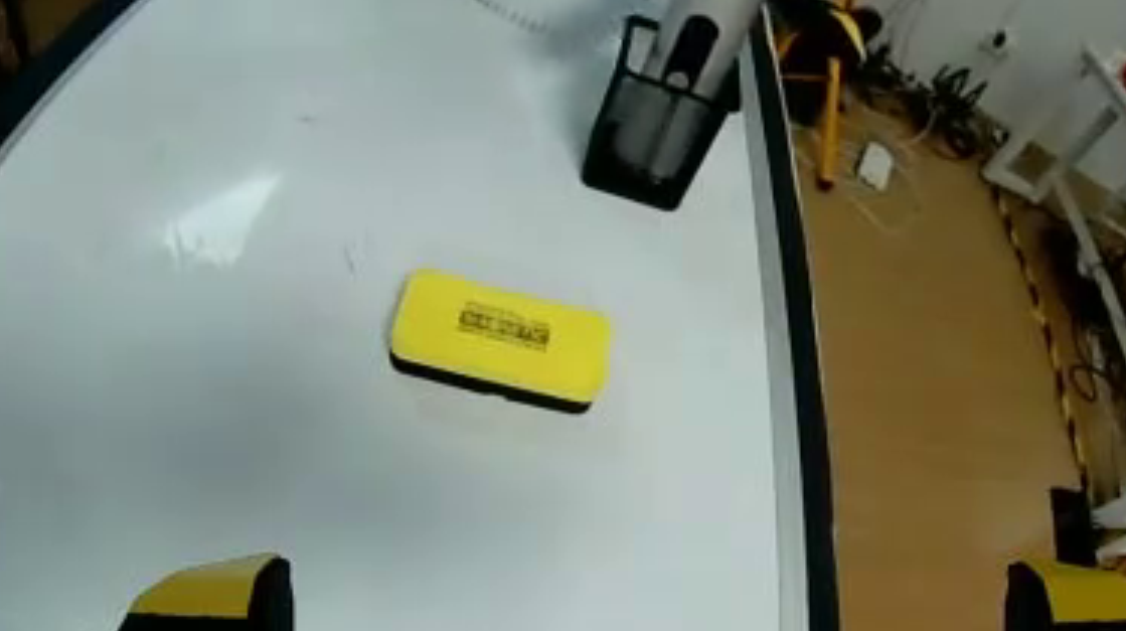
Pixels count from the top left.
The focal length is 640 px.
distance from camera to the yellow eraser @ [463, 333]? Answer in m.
0.304 metres
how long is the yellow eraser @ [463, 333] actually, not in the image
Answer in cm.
10.9 centimetres
